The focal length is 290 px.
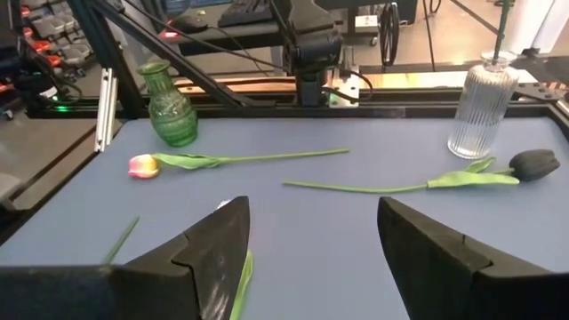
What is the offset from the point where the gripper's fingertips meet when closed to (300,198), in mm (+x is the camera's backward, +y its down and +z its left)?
(-259, 29, -5)

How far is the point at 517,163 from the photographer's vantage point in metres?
0.341

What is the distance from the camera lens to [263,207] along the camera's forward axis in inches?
14.30

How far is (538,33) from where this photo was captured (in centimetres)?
237.5

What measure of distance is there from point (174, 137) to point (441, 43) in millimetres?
3160

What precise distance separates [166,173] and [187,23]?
21.76 inches

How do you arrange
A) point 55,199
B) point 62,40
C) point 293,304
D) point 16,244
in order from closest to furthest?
point 293,304 → point 16,244 → point 55,199 → point 62,40

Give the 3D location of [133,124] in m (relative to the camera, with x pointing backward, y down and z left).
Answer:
(-0.565, -0.072, 0.306)

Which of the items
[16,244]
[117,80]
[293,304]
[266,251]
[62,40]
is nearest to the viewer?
[293,304]

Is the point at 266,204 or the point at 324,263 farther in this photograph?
the point at 266,204

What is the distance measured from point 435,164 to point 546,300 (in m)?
0.377

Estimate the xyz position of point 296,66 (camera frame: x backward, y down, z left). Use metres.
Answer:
(-0.461, -0.153, -0.013)

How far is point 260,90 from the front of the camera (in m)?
0.600

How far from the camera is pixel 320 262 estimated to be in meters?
0.297

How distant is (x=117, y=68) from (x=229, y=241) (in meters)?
0.569

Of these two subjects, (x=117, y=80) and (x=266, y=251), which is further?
(x=117, y=80)

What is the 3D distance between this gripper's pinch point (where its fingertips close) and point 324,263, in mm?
208

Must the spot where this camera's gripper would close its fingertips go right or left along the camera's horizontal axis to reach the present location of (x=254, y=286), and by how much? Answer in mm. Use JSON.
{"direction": "left", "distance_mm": 44}

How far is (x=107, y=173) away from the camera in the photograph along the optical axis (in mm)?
453

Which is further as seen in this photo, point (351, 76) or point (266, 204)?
point (351, 76)

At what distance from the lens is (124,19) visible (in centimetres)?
46.2

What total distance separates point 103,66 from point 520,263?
2.079ft

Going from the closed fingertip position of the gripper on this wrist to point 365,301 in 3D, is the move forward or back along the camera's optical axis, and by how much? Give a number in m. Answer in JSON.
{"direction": "forward", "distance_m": 0.153}

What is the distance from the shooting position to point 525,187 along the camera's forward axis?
0.340m

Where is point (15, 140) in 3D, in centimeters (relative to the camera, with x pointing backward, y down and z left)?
(-226.8, -17.0, 218.1)

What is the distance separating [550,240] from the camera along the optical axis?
286 millimetres

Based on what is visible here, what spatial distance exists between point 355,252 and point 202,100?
440mm
